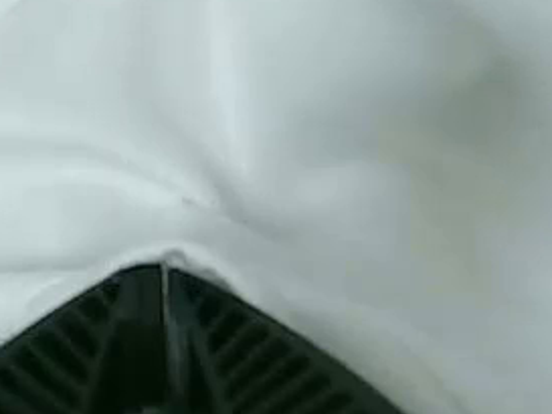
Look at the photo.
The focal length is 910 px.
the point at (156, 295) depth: 126 millimeters.
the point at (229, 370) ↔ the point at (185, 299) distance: 16 millimeters.
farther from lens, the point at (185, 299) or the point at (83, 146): The point at (83, 146).
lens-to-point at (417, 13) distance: 153 millimeters.
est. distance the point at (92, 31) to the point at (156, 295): 54 millimeters.
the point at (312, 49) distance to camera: 151 millimeters.
